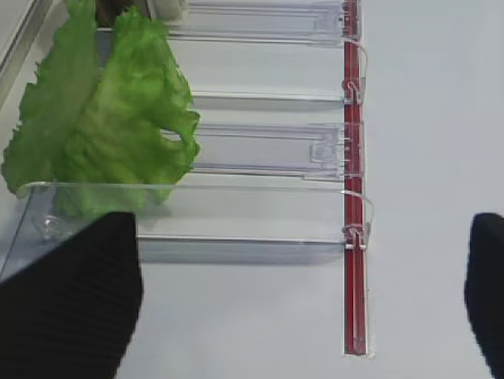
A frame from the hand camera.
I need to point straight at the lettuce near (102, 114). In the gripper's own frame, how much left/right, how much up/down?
left by 104 mm, down by 31 mm
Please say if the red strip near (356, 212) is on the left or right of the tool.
right
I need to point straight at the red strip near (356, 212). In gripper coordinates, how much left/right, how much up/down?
right by 29 mm, down by 95 mm
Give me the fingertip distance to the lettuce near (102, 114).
about 196 mm
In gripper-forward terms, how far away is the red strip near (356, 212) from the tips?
about 172 mm
